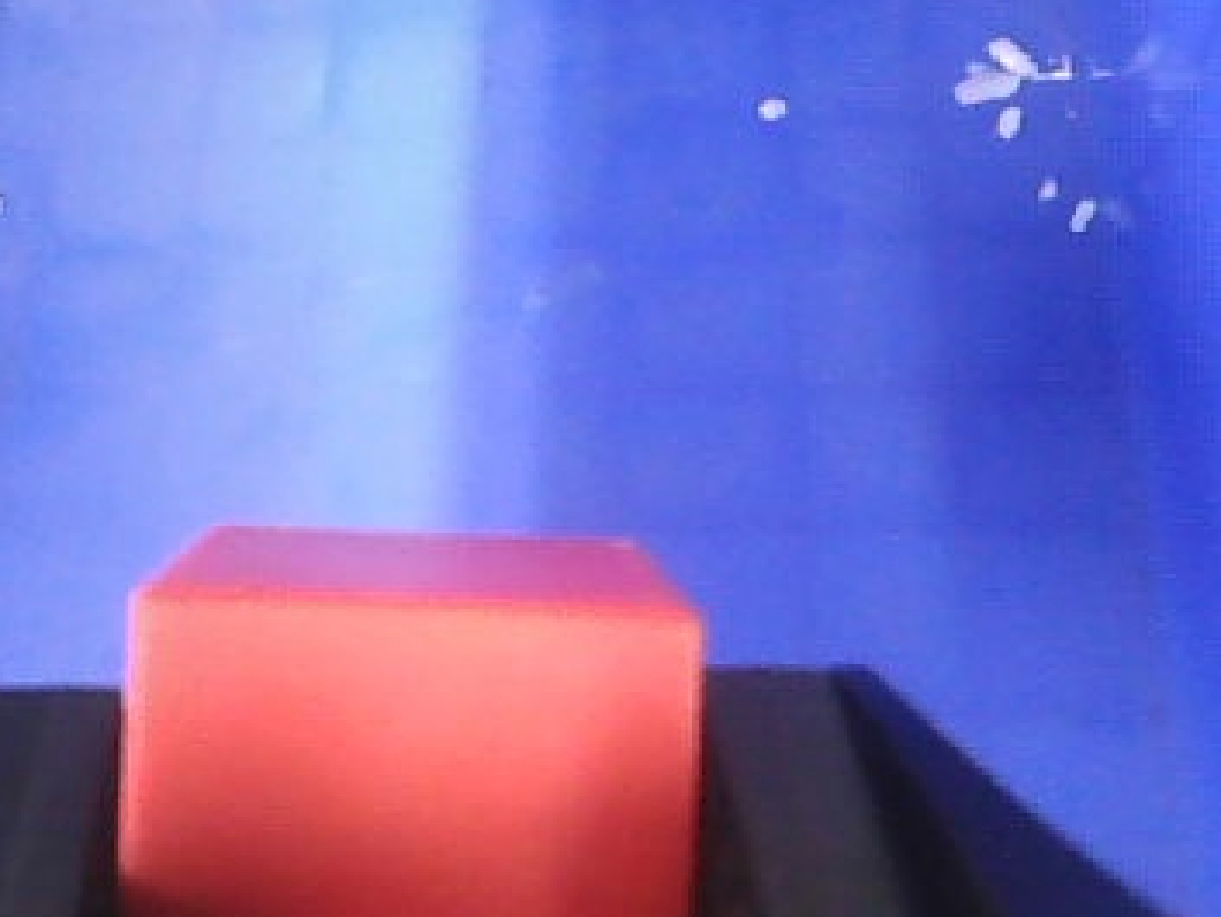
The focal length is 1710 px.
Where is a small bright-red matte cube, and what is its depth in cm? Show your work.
Pixel: (413, 752)
Edges: (124, 847), (691, 867)
Apparent span = √((691 - 124)² + (867 - 847)²) = 567 px
Real span ≈ 3.3 cm
Distance = focal length · real span / apparent span = 1710 · 3.3 / 567 = 10.0 cm
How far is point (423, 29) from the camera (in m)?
0.381
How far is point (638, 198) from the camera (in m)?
0.352
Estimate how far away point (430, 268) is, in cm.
35.1
